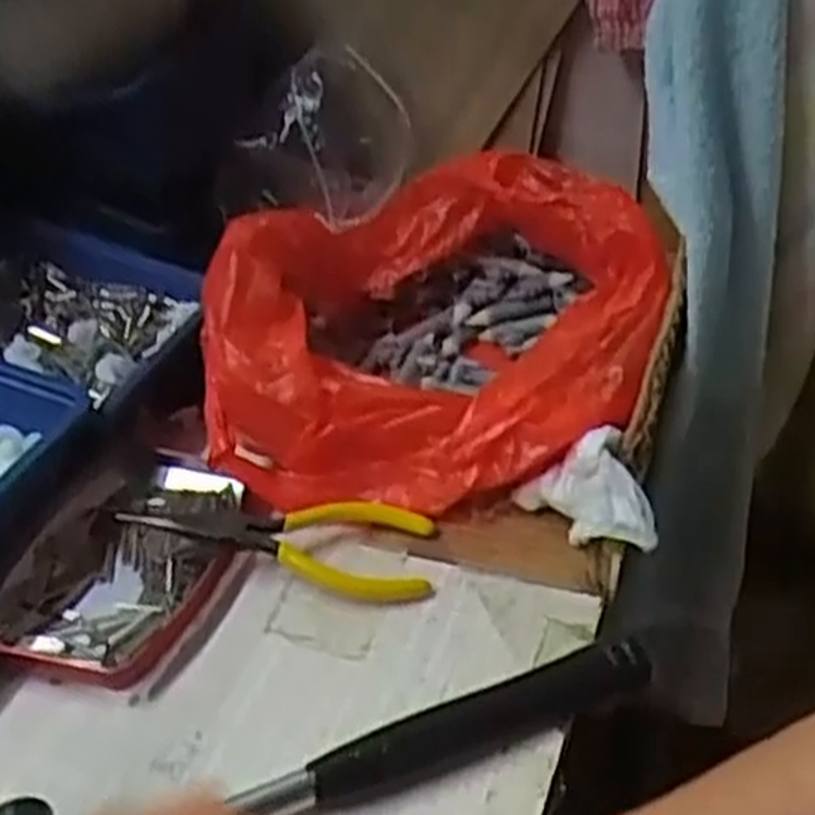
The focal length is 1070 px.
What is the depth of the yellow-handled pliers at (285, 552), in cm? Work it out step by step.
Opposite edges: (114, 520), (431, 520)
True span across the line of sight ≈ 13.4 cm
Span in the image = 431 - 114 = 317 px
Depth = focal length × true span / span in the image = 1070 × 13.4 / 317 = 45.2 cm
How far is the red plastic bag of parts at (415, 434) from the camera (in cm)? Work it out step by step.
Opposite edges: (200, 333), (657, 333)
True span across the line of sight ≈ 22.7 cm
Span in the image = 657 - 200 = 457 px
Depth = focal length × true span / span in the image = 1070 × 22.7 / 457 = 53.1 cm
